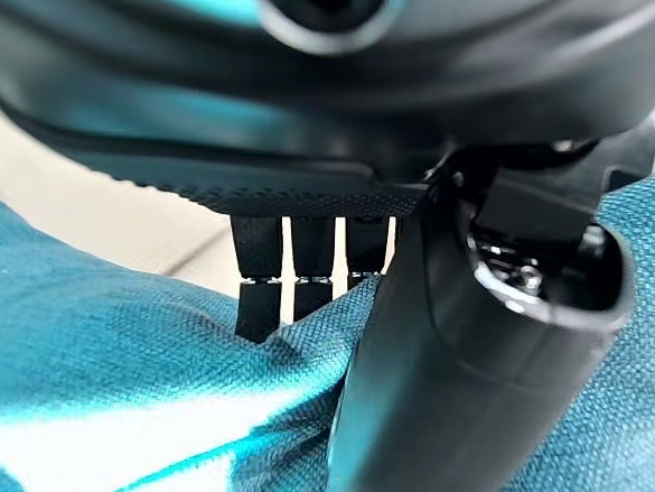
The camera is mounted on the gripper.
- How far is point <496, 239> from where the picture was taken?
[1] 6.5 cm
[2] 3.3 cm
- 1
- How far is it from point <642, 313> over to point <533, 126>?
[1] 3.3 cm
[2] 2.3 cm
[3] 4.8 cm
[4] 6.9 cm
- 4
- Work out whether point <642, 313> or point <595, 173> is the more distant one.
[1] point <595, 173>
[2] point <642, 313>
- 2
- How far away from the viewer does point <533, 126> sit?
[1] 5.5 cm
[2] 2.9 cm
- 1
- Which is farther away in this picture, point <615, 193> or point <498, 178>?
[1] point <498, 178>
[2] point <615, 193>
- 2
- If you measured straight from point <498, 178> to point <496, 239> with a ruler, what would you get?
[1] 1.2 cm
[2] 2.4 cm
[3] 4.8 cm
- 1
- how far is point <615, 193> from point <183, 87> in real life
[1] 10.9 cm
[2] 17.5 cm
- 1
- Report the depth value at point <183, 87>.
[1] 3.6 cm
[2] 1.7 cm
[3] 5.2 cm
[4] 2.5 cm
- 3
